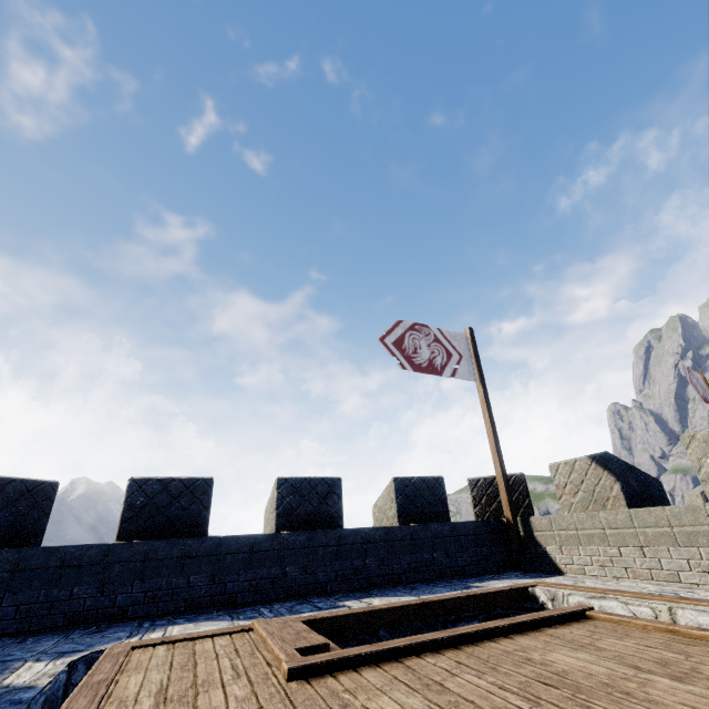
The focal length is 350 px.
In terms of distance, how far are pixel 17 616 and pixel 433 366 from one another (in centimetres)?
813

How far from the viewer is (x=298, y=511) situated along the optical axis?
22.2ft

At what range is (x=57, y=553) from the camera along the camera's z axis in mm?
5062

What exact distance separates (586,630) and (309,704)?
2713mm

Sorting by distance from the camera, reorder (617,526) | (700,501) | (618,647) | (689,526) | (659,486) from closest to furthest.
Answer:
(618,647) < (689,526) < (617,526) < (659,486) < (700,501)

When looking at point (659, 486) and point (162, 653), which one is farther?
point (659, 486)

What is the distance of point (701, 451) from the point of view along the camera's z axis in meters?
5.25

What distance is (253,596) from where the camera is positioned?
571cm

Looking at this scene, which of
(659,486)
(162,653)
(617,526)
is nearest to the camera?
(162,653)

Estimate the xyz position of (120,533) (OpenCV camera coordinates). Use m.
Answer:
(-3.73, 2.85, 5.64)

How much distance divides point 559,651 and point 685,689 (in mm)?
883

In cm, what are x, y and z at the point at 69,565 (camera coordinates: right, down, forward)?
(-407, 301, 505)

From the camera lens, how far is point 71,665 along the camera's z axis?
3.43m

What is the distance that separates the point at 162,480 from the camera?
20.2 feet

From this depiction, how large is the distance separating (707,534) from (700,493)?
1038 cm

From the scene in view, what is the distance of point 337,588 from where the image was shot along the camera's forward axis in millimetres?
6215

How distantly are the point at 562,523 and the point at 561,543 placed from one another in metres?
0.37

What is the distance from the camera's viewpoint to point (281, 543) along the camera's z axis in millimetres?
6191

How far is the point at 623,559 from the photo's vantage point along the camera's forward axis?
5793mm

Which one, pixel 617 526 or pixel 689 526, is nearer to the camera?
pixel 689 526

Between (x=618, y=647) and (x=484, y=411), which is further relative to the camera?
(x=484, y=411)

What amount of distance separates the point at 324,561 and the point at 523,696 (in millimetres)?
4731

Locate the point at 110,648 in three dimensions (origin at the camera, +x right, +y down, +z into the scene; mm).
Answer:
(-2490, 2998, 3613)
